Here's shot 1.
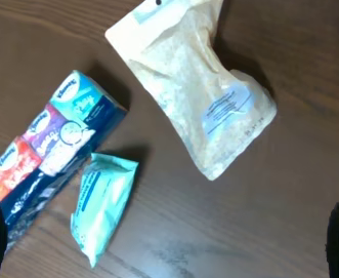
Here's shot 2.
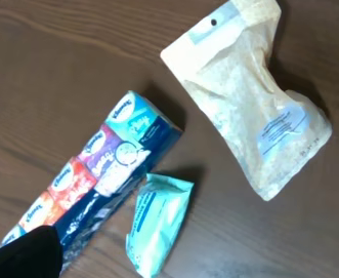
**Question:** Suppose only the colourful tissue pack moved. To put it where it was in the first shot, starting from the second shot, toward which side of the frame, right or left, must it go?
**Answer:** left

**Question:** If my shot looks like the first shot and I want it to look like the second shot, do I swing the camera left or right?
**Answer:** left

